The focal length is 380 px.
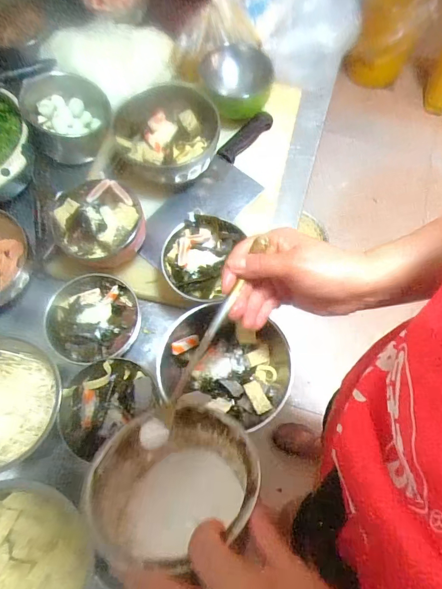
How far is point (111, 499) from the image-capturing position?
1.104 feet

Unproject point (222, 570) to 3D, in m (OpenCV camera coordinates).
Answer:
(0.001, 0.166, 0.228)

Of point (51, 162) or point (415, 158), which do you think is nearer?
point (51, 162)

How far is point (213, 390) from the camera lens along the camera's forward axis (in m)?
0.47

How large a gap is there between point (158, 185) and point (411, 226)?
139.9cm

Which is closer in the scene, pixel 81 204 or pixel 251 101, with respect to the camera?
pixel 81 204

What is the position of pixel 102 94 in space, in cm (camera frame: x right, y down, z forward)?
(-20.2, -34.0, 64.9)

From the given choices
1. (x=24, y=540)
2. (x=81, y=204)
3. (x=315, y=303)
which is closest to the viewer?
(x=315, y=303)

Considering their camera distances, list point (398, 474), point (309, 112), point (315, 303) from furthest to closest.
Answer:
1. point (309, 112)
2. point (315, 303)
3. point (398, 474)

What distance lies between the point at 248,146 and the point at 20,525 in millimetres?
613

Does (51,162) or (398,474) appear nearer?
(398,474)

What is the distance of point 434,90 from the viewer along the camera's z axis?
1561mm

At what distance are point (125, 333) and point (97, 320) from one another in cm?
4.2

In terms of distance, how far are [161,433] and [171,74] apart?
25.41 inches

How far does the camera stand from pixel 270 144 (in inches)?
25.86

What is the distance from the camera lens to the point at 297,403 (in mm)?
1263

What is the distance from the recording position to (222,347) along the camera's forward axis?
48.2 centimetres

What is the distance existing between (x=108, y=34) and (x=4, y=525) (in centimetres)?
74.2

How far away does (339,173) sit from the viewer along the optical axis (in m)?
1.66

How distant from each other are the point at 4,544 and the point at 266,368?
0.36 m

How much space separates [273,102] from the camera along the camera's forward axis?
640mm

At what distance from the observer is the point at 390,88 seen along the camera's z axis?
1.88 metres

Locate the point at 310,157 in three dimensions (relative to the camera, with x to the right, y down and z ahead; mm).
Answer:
(159, -243, 672)
